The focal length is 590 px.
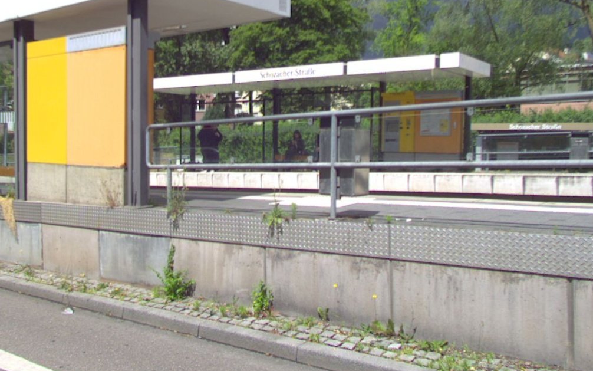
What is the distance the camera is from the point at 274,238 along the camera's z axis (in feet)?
17.2

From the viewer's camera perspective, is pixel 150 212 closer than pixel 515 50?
Yes

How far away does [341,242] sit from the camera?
16.0 ft

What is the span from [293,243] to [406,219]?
3.09 feet

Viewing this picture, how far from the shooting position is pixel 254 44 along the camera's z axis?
35229 mm

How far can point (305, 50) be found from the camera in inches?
1400

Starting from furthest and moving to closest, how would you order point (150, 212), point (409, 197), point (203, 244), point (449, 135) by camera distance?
point (449, 135) > point (409, 197) > point (150, 212) > point (203, 244)

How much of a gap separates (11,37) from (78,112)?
120 inches

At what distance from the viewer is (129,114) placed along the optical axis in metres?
6.34

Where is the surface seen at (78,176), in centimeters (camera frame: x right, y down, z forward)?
(-263, -10, 681)

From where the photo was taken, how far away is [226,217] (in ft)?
18.0

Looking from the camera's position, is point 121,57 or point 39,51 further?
point 39,51

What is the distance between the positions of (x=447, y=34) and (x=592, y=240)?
36.5 metres

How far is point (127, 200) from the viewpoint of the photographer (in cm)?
639

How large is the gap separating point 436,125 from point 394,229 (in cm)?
1153

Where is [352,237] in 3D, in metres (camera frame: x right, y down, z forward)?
(0.43, 0.40, 4.85)

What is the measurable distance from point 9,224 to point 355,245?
510 centimetres

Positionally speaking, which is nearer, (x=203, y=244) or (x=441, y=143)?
(x=203, y=244)

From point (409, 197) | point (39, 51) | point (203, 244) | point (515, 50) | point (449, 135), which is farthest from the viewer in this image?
point (515, 50)

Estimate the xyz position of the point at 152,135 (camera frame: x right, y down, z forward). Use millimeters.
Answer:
(-1579, -532, 6278)

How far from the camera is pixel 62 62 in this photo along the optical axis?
687cm

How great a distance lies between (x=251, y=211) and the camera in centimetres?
578

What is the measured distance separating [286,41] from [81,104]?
29.6m
